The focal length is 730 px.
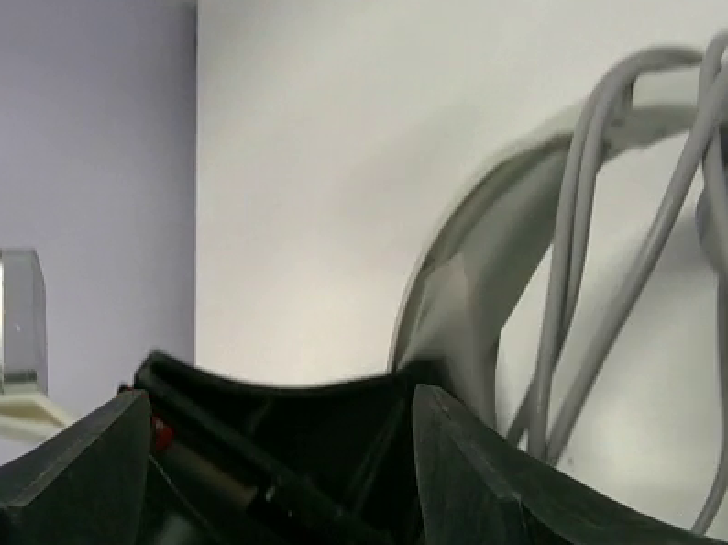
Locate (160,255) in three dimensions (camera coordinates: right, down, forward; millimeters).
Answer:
(-214, -17, 749)

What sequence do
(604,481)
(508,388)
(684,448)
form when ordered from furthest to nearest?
1. (508,388)
2. (604,481)
3. (684,448)

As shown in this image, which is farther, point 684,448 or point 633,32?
point 633,32

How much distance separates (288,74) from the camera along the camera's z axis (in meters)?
0.569

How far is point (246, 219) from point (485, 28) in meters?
0.286

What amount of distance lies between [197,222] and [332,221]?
26.7 centimetres

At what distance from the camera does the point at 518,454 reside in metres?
0.108

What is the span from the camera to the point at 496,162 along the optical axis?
0.226 metres

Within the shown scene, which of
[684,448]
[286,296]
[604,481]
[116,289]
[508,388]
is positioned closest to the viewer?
[684,448]

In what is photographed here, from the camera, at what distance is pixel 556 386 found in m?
0.316

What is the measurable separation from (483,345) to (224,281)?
420mm

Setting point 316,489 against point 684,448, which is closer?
point 316,489

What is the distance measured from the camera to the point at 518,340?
0.338 m

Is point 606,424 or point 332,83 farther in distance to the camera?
point 332,83

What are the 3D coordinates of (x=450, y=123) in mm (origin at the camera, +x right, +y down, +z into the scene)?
(45, -79, 397)

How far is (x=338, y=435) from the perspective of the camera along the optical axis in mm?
219

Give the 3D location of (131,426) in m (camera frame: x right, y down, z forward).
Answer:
(-0.043, 0.029, 0.130)

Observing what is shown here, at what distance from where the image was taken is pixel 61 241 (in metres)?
0.697

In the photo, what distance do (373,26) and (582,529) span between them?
43.4 cm

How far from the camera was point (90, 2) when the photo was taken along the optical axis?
77.1cm

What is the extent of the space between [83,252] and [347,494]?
1.875ft

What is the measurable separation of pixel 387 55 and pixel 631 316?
24.0 centimetres

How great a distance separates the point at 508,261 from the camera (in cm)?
23.9
